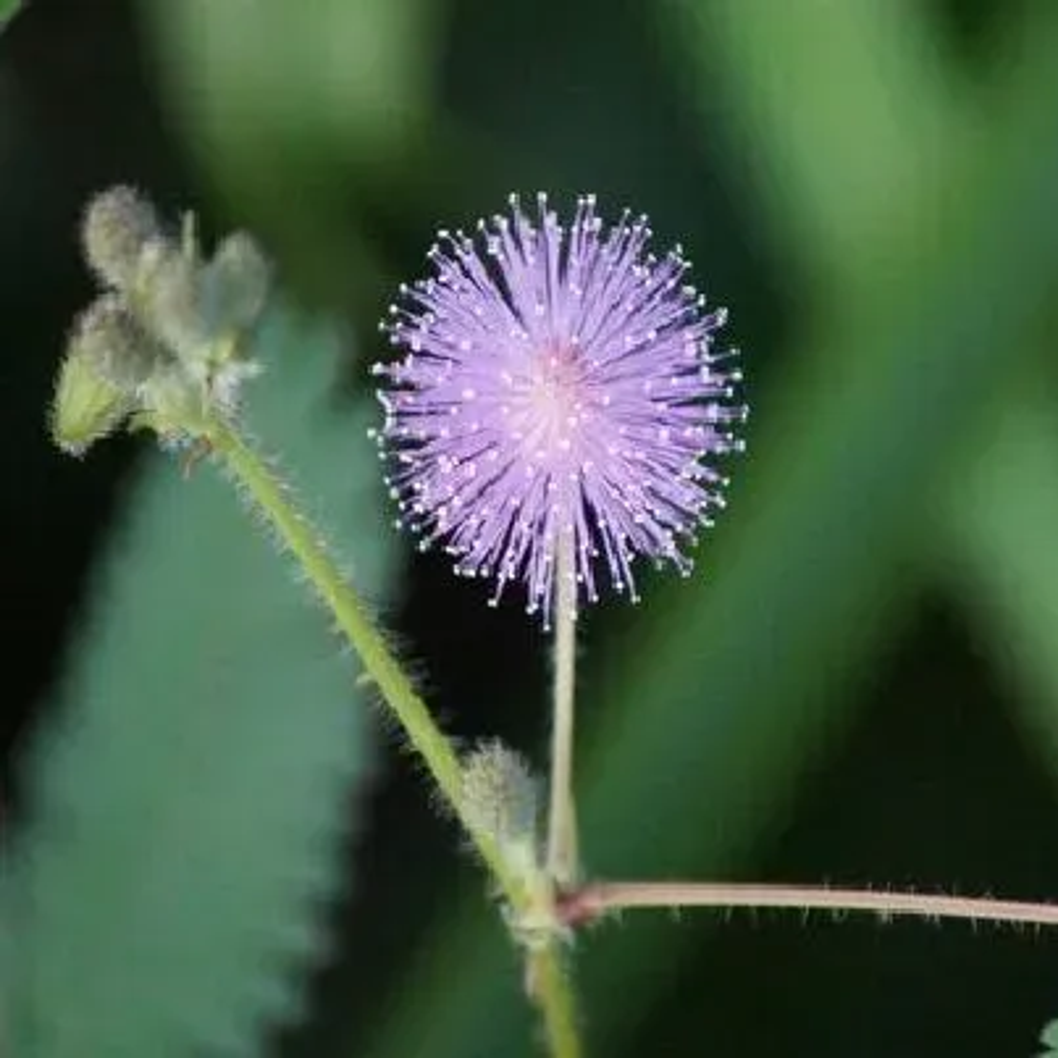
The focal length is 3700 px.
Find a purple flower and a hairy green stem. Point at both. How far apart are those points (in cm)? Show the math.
Purple flower: at (557, 400), depth ≈ 18.2 cm
Hairy green stem: at (888, 909), depth ≈ 18.4 cm
Gap across the image ≈ 3.0 cm
Depth gap = 18.4 - 18.2 = 0.2 cm
Straight-line distance = sqrt(gap across the image^2 + depth gap^2) = sqrt(3.0^2 + 0.2^2) = 3.0 cm
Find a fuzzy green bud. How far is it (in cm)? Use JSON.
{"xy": [502, 799], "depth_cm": 18.5}
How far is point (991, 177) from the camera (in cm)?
24.4
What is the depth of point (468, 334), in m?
0.183
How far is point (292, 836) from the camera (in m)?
0.227
